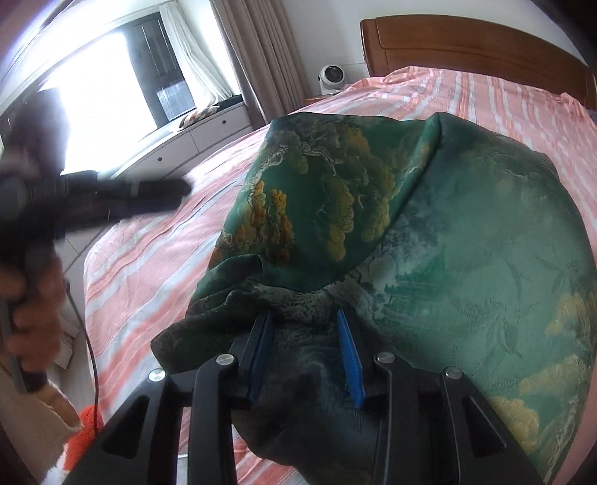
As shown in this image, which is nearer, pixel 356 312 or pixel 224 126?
pixel 356 312

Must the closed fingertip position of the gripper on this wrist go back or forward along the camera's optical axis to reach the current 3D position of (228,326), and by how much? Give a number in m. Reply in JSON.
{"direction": "back", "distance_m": 0.027}

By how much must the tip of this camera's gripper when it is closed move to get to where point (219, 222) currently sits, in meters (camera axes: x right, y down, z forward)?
(-0.115, -0.083, 0.178)

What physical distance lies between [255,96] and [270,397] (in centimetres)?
207.1

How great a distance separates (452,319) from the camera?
3.36 inches

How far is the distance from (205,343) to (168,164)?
190.9 cm

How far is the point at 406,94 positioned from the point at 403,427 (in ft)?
3.641

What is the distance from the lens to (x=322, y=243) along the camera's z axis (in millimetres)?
124

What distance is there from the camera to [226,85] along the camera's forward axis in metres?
1.709

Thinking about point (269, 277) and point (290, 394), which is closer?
point (290, 394)

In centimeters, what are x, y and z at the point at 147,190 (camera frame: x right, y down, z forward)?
(-6.9, -2.9, 8.3)

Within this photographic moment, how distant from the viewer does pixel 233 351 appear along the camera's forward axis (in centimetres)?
7.9

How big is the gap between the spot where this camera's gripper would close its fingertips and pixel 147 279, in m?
0.252

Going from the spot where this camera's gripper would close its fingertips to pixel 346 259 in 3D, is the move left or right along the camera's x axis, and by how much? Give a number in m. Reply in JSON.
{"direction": "right", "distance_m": 0.024}

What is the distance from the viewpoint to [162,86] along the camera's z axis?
161.4 centimetres

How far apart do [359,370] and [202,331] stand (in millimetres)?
76

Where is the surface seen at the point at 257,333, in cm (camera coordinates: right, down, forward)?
(-1.7, 3.2, 8.9)

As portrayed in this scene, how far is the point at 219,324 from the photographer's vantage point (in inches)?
4.01

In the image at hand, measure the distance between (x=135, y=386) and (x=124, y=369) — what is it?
33 mm

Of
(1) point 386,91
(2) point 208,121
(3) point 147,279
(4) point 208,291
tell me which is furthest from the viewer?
(2) point 208,121

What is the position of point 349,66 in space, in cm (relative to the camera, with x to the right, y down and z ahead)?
(42.0, -161.3, 142.5)

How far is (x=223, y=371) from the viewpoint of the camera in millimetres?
65

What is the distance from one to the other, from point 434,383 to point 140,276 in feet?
1.150

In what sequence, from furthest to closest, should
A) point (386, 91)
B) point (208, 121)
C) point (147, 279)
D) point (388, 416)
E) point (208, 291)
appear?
point (208, 121), point (386, 91), point (147, 279), point (208, 291), point (388, 416)

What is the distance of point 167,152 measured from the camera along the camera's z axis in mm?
1472

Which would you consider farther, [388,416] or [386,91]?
[386,91]

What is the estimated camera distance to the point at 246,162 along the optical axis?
440 millimetres
